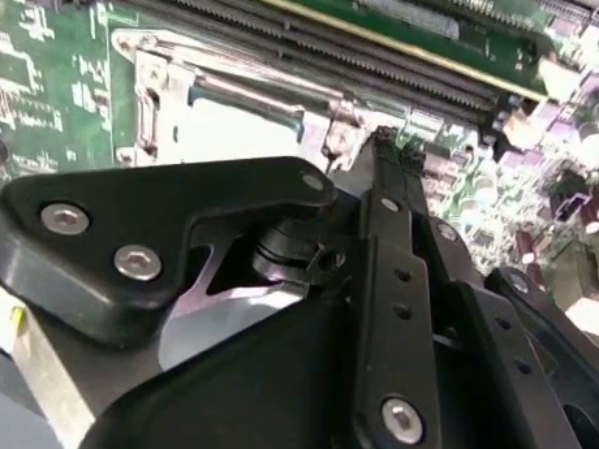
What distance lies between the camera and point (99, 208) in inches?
3.18

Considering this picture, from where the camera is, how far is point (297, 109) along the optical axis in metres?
0.180

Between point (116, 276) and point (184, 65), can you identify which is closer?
point (116, 276)

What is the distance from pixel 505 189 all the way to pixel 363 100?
6.5 centimetres

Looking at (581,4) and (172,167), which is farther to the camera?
(581,4)

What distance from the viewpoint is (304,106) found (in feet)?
0.587

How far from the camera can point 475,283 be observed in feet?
0.358

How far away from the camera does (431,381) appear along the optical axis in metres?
0.070

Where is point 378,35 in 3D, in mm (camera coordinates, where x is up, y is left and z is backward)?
(46, -19, -123)

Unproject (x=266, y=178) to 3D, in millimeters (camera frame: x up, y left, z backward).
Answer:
(9, 7, -105)

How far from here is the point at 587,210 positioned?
17.9 cm

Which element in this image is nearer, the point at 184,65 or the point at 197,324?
the point at 184,65

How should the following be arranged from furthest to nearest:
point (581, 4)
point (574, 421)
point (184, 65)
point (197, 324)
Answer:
point (197, 324) → point (184, 65) → point (581, 4) → point (574, 421)

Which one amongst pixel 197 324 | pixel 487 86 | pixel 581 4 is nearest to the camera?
pixel 581 4

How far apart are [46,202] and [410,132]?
13.2 cm

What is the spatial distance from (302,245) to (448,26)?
75mm

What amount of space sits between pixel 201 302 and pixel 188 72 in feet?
0.344

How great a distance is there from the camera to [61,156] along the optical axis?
233 mm

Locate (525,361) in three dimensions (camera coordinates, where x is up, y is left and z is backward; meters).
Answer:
(-0.022, -0.037, -0.082)

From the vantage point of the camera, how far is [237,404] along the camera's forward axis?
0.213 ft

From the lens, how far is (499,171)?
184mm

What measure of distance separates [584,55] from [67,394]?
0.512ft

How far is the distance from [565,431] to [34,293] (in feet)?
0.250
